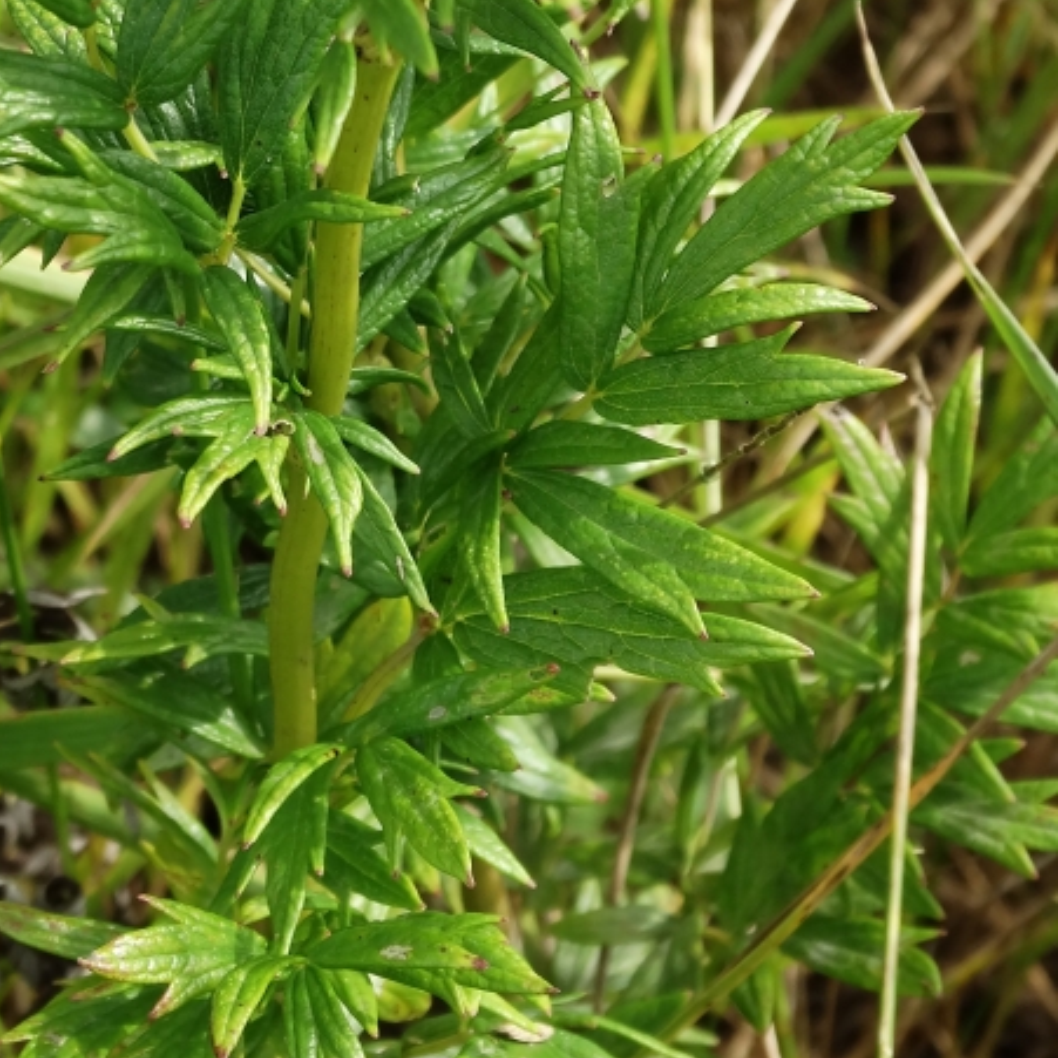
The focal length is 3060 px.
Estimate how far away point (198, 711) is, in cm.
42.2
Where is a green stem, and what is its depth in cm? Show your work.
Location: (322, 399)
Opposite edges: (280, 751), (369, 62)
Span in the image = sqrt((369 - 280)^2 + (751 - 62)^2) = 695 px
Physical span: about 8.4 cm
Depth = focal length * physical span / span in the image = 3060 * 8.4 / 695 = 37.0 cm
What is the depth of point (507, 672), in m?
0.390
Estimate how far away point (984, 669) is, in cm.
47.8
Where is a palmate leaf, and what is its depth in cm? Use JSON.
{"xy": [282, 22], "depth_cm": 35.8}
